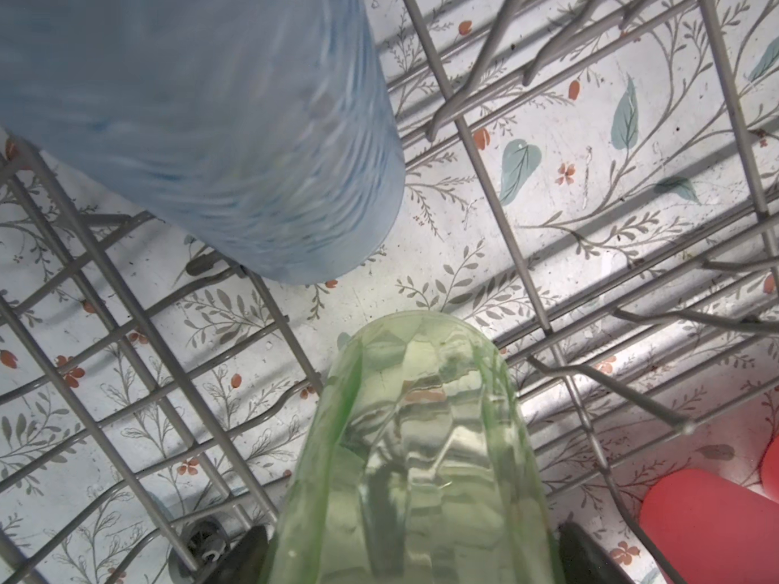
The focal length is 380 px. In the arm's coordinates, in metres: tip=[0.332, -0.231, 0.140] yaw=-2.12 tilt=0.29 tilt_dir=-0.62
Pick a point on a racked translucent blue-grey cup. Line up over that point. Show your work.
Racked translucent blue-grey cup: pixel (163, 107)
Spot straight below the gripper: (403, 384)
Offset right in the image ≈ -0.035 m
Offset up in the image ≈ 0.086 m
Image right, in the arm's axes = (cos(yaw), sin(yaw)) = (cos(-2.12), sin(-2.12)) = (-0.522, -0.853)
Image up, in the arm's axes = (-sin(yaw), cos(yaw)) = (0.853, -0.522)
Move = offset right × image right + offset up × image up = -0.035 × (-0.522, -0.853) + 0.086 × (0.853, -0.522) = (0.092, -0.015) m
Target = tip + move = (0.332, -0.231) + (0.092, -0.015) = (0.424, -0.246) m
Distance to move = √(0.092² + (-0.015)²) = 0.093 m
Lined up to begin with (within 0.02 m)? 0.093 ≥ 0.02, so no
